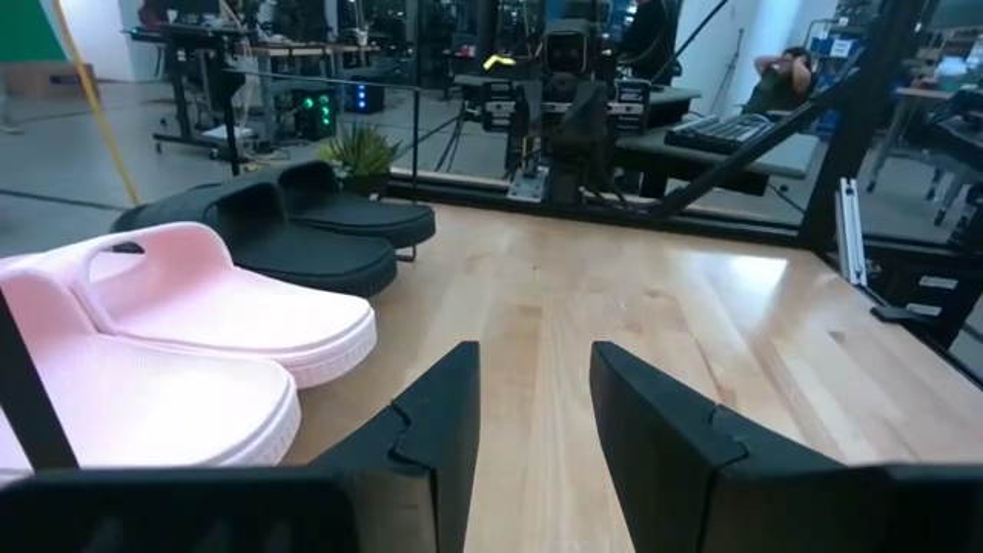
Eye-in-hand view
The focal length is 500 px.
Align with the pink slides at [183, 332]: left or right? Left.
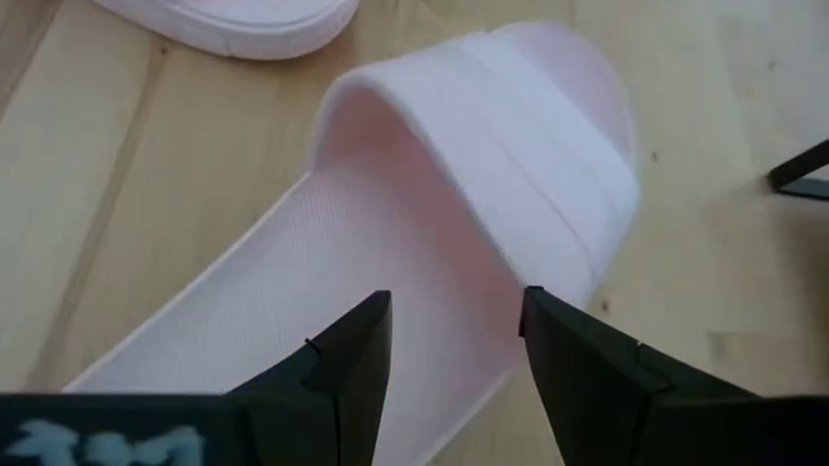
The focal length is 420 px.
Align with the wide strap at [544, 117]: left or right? Right.
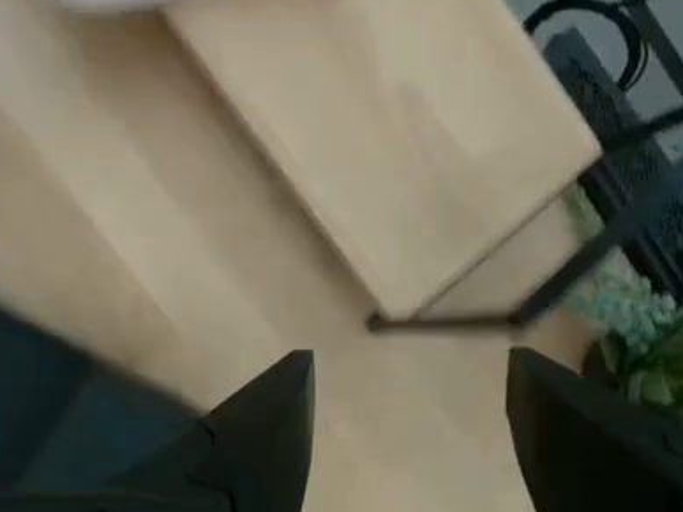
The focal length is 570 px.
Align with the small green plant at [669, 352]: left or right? Right.
